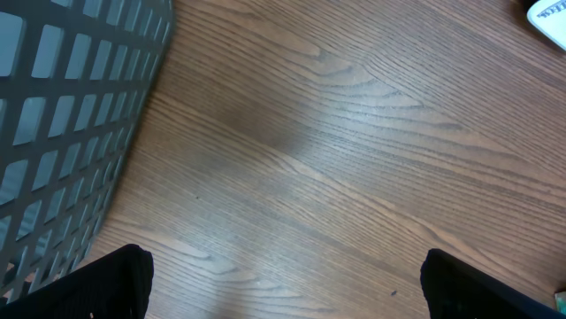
gripper lateral delta to the grey plastic basket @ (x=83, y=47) ... Left 4 in.
remaining stroke from the jaw tips to the grey plastic basket ... 4 in.
wrist-cam vertical offset from the gripper axis to the grey plastic basket ... Up 2 in.
